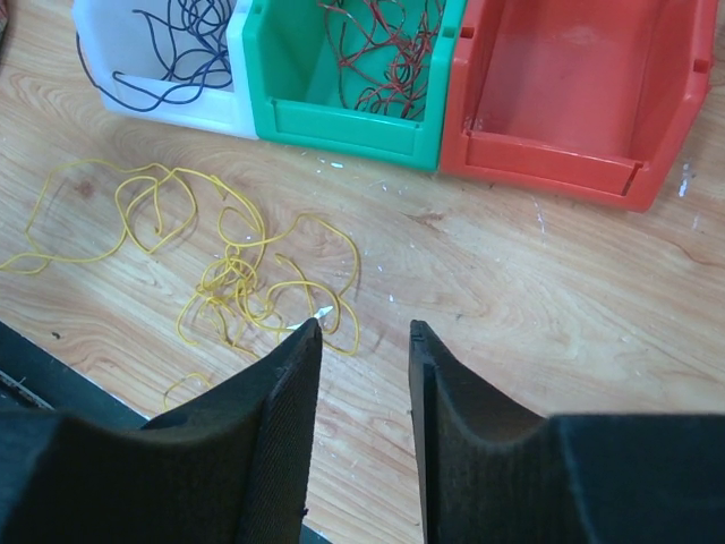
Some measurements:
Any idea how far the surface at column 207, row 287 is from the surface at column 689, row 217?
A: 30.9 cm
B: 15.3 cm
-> A: 30.9 cm
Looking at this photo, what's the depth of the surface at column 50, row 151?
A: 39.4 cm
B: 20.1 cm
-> A: 39.4 cm
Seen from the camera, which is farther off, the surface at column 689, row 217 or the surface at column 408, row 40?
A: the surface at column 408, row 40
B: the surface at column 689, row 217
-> A: the surface at column 408, row 40
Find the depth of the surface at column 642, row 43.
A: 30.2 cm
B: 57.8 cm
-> A: 30.2 cm
